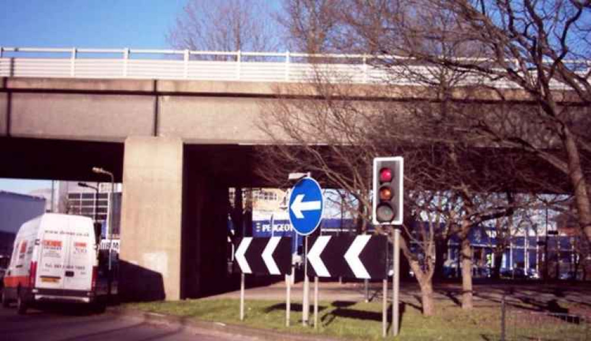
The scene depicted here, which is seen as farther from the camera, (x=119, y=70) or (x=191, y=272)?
(x=191, y=272)

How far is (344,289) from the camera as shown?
35625 millimetres

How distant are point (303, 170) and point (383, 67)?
8.10 meters

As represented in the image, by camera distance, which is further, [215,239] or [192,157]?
[215,239]

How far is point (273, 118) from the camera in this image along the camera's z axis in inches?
941

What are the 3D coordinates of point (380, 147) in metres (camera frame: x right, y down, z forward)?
(2.18, -0.60, 19.17)

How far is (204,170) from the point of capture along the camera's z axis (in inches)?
1272

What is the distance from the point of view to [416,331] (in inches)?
603

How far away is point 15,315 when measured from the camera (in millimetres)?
21031

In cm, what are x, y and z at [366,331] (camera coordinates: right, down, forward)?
(141, 319, 1484)

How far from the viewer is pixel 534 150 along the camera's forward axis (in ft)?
49.1

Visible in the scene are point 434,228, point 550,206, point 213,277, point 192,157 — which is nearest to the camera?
point 550,206

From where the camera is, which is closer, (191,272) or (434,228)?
(434,228)

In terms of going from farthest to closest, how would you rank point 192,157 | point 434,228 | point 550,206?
point 192,157
point 434,228
point 550,206

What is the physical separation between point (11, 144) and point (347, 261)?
17.4 metres

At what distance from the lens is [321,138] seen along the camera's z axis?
69.4 feet

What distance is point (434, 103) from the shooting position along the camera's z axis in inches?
677

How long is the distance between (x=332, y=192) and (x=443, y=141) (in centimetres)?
1240

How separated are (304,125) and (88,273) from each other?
7.80 metres

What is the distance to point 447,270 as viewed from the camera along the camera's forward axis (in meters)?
73.1

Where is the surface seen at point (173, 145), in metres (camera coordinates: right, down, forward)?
(-4.16, -0.86, 25.47)

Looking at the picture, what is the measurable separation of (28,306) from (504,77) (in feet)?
50.0

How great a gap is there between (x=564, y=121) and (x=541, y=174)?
539 cm
